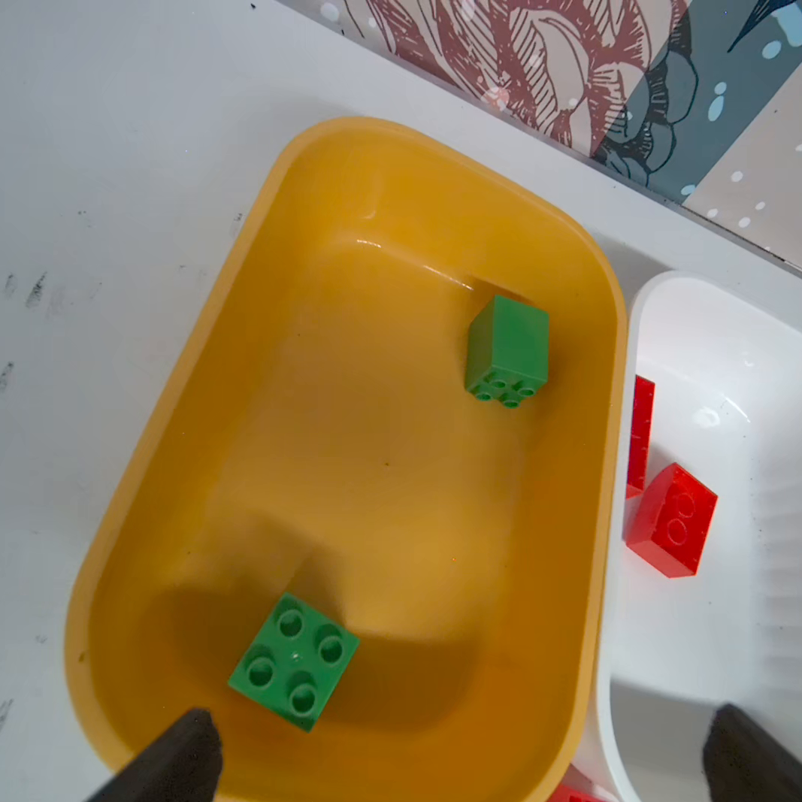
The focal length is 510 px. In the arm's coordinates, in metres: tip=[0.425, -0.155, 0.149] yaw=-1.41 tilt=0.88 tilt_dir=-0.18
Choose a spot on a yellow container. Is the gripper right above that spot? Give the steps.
Yellow container: pixel (288, 313)
Where the gripper would land: (336, 680)
Offset right in the picture ≈ -0.035 m
Offset up in the picture ≈ 0.154 m
Picture right, in the arm's axes = (cos(yaw), sin(yaw)) = (cos(-1.41), sin(-1.41)) = (0.160, -0.987)
Picture up, in the arm's axes = (-sin(yaw), cos(yaw)) = (0.987, 0.160)
Move = offset right × picture right + offset up × picture up = -0.035 × (0.160, -0.987) + 0.154 × (0.987, 0.160) = (0.146, 0.059) m
Target = tip + move = (0.425, -0.155) + (0.146, 0.059) = (0.571, -0.096) m
Distance to move = √(0.146² + 0.059²) = 0.157 m
Lined up (within 0.02 m)? 0.157 ≥ 0.02, so no
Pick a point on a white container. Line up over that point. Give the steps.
White container: pixel (756, 624)
Where the gripper would land: (336, 680)
Offset right in the picture ≈ 0.237 m
Offset up in the picture ≈ 0.019 m
Picture right, in the arm's axes = (cos(yaw), sin(yaw)) = (cos(-1.41), sin(-1.41)) = (0.160, -0.987)
Picture up, in the arm's axes = (-sin(yaw), cos(yaw)) = (0.987, 0.160)
Move = offset right × picture right + offset up × picture up = 0.237 × (0.160, -0.987) + 0.019 × (0.987, 0.160) = (0.057, -0.231) m
Target = tip + move = (0.425, -0.155) + (0.057, -0.231) = (0.482, -0.386) m
Distance to move = √(0.057² + (-0.231)²) = 0.238 m
Lined up to begin with (within 0.02 m)? 0.238 ≥ 0.02, so no
